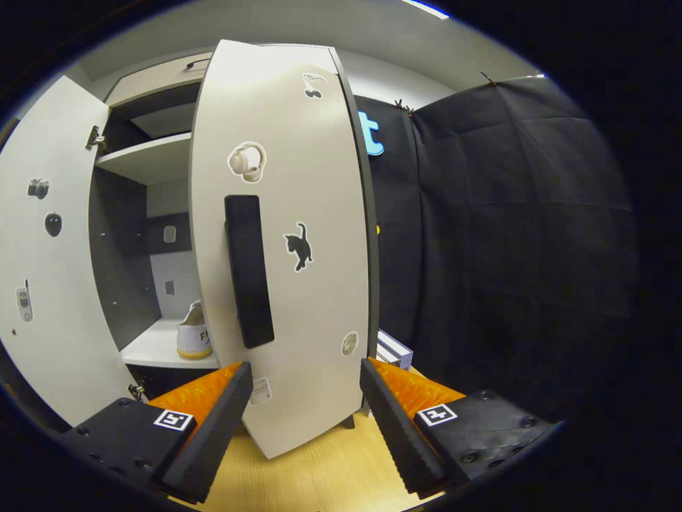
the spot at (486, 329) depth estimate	0.786 meters
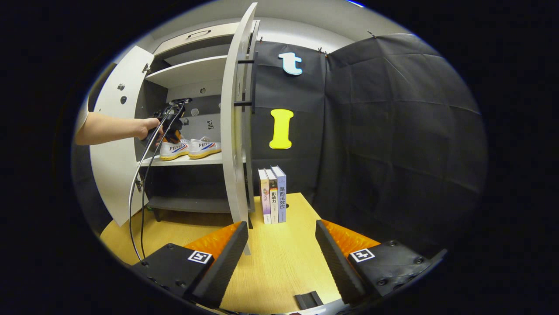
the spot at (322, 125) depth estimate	1.060 meters
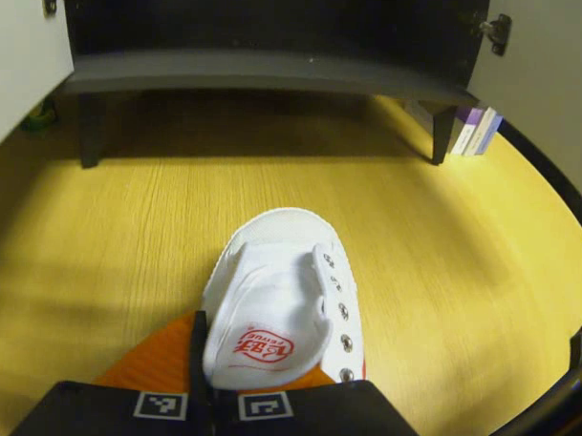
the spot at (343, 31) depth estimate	0.446 meters
